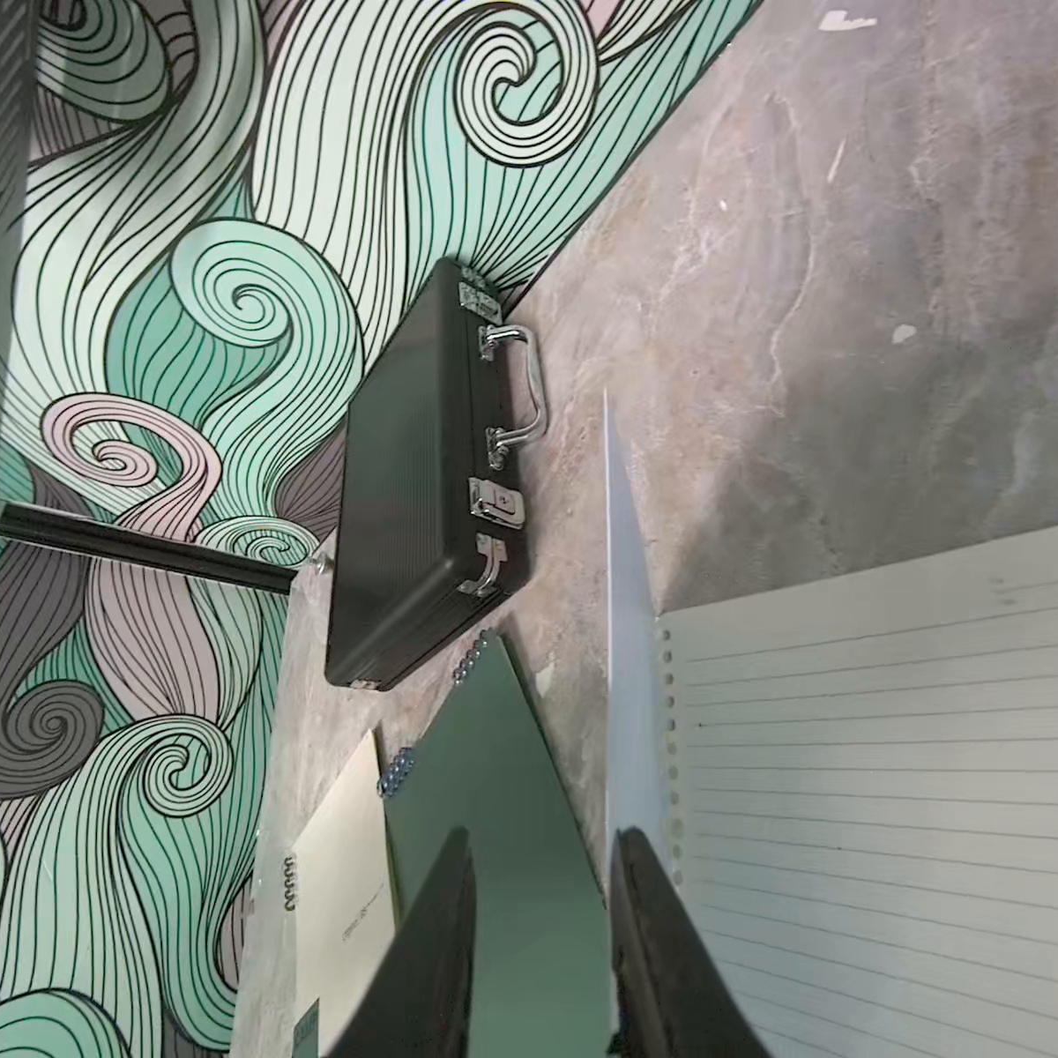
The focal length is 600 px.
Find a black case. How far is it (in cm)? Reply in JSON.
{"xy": [414, 545], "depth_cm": 39.1}
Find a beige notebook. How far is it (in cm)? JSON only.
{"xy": [344, 894], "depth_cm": 47.7}
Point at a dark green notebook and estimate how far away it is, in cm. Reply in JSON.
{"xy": [479, 780], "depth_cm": 37.4}
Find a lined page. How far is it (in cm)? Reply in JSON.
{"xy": [990, 850], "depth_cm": 17.5}
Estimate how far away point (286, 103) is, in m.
0.421
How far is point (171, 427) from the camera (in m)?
0.644
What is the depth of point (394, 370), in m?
0.516
